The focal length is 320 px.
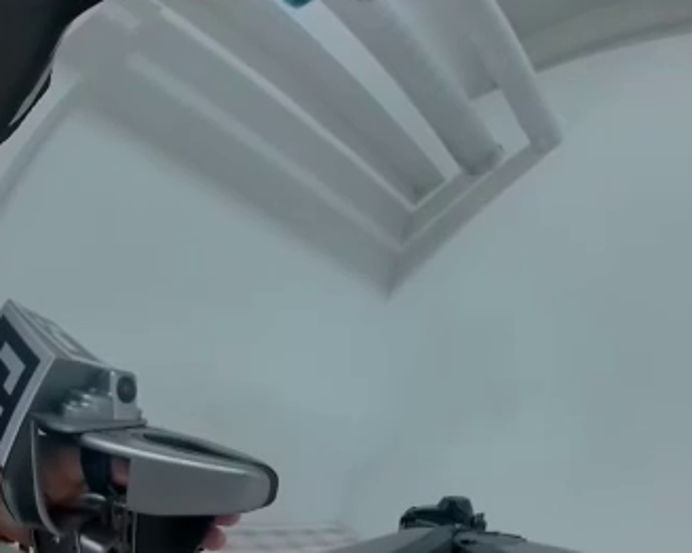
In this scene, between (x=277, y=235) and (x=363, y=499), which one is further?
(x=277, y=235)

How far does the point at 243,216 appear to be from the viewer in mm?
834

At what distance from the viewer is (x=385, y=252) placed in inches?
42.02

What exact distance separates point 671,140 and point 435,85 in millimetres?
604

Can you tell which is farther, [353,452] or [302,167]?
[302,167]

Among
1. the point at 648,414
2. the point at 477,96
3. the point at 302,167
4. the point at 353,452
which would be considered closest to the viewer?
the point at 648,414

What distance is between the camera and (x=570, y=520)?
0.312 m

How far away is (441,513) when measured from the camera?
27.8 cm

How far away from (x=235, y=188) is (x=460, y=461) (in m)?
0.819

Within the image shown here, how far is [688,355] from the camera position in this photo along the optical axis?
30.0cm

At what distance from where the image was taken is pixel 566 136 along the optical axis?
2.537ft

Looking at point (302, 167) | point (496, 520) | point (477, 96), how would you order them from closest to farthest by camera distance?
point (496, 520), point (302, 167), point (477, 96)

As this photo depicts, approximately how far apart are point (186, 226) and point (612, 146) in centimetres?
102.0

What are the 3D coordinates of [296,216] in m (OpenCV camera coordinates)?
(-0.134, -0.162, 0.917)

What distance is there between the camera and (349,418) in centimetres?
84.0

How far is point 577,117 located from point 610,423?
2.896ft

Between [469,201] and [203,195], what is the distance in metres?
0.709

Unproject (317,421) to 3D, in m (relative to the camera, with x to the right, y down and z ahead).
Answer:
(-0.089, 0.366, 0.793)

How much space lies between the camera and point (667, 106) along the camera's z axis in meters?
0.557

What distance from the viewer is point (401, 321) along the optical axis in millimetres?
902

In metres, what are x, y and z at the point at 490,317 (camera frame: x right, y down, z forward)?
(0.318, 0.082, 0.661)

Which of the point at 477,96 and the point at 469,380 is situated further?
the point at 477,96

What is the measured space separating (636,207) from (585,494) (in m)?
0.594
